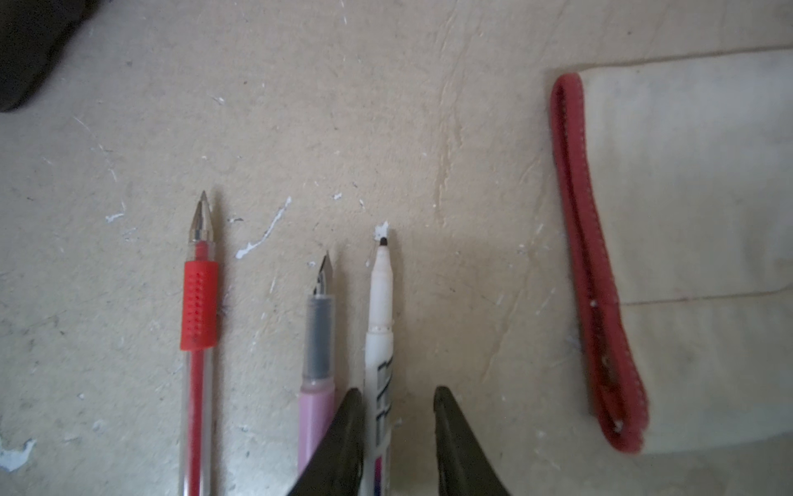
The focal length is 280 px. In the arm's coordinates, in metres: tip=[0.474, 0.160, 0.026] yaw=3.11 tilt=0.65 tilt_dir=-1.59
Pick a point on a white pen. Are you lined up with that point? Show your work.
White pen: pixel (380, 301)
Going straight down, the gripper lands at: (392, 402)
Error right in the picture ≈ -0.005 m
Error up in the picture ≈ 0.033 m
Picture right, in the arm's axes = (cos(yaw), sin(yaw)) = (cos(3.11), sin(3.11)) = (-1.000, 0.032)
Picture up, in the arm's axes = (-sin(yaw), cos(yaw)) = (-0.032, -1.000)
Move = error right · picture right + error up · picture up = -0.005 · (-1.000, 0.032) + 0.033 · (-0.032, -1.000) = (0.004, -0.033) m
Goal = tip + move = (0.474, 0.160) + (0.004, -0.033) = (0.478, 0.127) m
Length of the move = √(0.004² + (-0.033)²) = 0.033 m
Lined up (within 0.02 m)? 0.033 ≥ 0.02, so no
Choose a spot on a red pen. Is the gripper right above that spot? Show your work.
Red pen: pixel (198, 309)
Going straight down, the gripper lands at: (392, 402)
Error right in the picture ≈ -0.069 m
Error up in the picture ≈ 0.030 m
Picture right, in the arm's axes = (cos(yaw), sin(yaw)) = (cos(3.11), sin(3.11)) = (-1.000, 0.032)
Picture up, in the arm's axes = (-sin(yaw), cos(yaw)) = (-0.032, -1.000)
Move = error right · picture right + error up · picture up = -0.069 · (-1.000, 0.032) + 0.030 · (-0.032, -1.000) = (0.068, -0.032) m
Goal = tip + move = (0.474, 0.160) + (0.068, -0.032) = (0.542, 0.128) m
Length of the move = √(0.068² + (-0.032)²) = 0.075 m
Lined up (within 0.02 m)? 0.075 ≥ 0.02, so no
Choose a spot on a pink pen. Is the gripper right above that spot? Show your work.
Pink pen: pixel (319, 335)
Going straight down, the gripper lands at: (392, 402)
Error right in the picture ≈ -0.027 m
Error up in the picture ≈ 0.022 m
Picture right, in the arm's axes = (cos(yaw), sin(yaw)) = (cos(3.11), sin(3.11)) = (-1.000, 0.032)
Picture up, in the arm's axes = (-sin(yaw), cos(yaw)) = (-0.032, -1.000)
Move = error right · picture right + error up · picture up = -0.027 · (-1.000, 0.032) + 0.022 · (-0.032, -1.000) = (0.026, -0.023) m
Goal = tip + move = (0.474, 0.160) + (0.026, -0.023) = (0.500, 0.137) m
Length of the move = √(0.026² + (-0.023)²) = 0.035 m
Lined up (within 0.02 m)? 0.035 ≥ 0.02, so no
